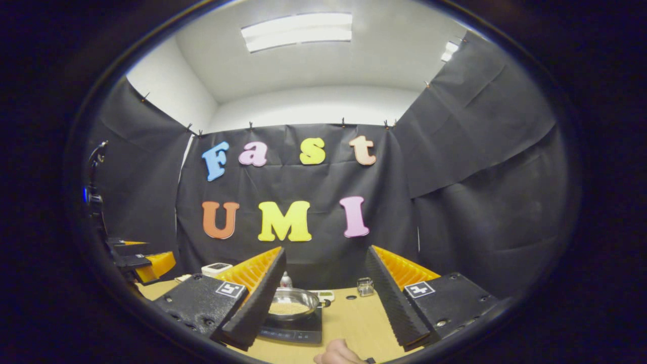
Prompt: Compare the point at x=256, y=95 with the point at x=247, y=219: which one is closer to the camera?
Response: The point at x=247, y=219

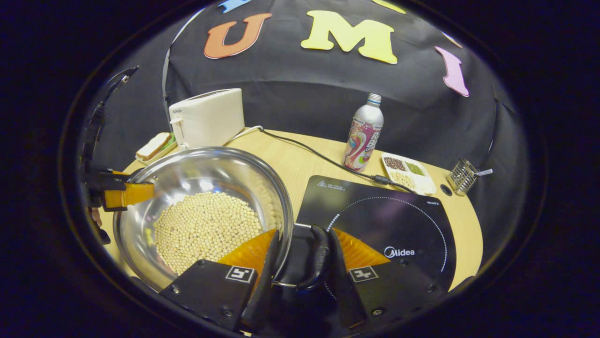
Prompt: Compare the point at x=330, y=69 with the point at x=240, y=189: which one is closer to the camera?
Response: The point at x=240, y=189

